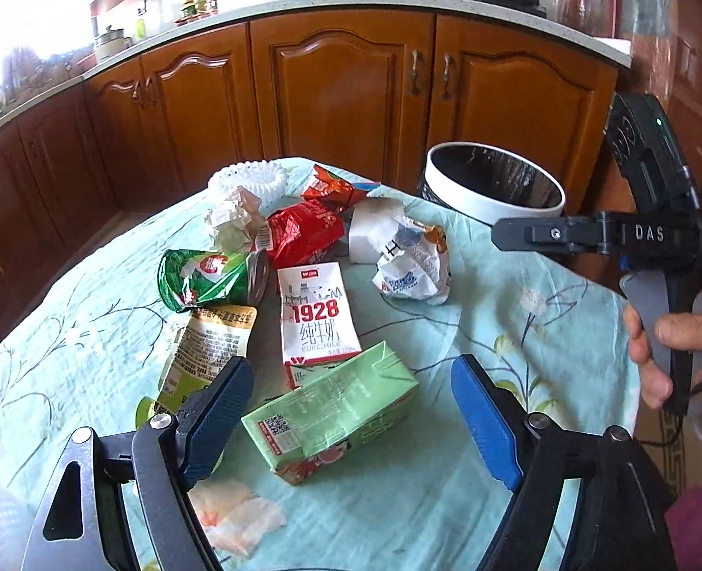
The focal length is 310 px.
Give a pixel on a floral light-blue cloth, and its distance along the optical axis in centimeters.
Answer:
(465, 525), 12.3 centimeters

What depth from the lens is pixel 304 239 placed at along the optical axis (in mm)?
242

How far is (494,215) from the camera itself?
0.307 metres

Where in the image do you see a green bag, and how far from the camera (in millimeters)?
[204,277], 216 millimeters

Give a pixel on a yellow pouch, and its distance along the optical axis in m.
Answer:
(209, 349), 0.182 m

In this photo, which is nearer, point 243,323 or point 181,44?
point 243,323

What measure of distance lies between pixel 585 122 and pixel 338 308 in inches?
29.24

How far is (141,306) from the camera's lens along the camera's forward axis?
0.234 m

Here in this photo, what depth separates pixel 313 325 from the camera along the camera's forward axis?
0.194 meters

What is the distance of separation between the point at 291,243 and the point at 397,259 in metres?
0.085

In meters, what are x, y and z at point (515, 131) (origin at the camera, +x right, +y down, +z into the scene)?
(0.385, -0.355, 0.582)

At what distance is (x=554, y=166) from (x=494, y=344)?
65.6cm

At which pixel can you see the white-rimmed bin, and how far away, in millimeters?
(495, 187), 452 millimeters

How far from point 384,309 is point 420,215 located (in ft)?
0.443

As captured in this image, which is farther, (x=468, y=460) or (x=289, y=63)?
(x=289, y=63)

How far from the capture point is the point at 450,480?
0.145 metres

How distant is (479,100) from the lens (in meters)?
0.562

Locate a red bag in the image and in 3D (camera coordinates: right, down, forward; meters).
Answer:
[304,234], at (-0.037, -0.040, 0.241)

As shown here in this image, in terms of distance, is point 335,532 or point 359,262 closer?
point 335,532

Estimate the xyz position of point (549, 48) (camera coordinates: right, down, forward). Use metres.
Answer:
(0.427, -0.501, 0.408)

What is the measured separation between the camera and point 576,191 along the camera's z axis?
24.30 inches

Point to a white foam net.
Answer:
(249, 179)

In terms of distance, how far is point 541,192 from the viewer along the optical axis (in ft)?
1.286
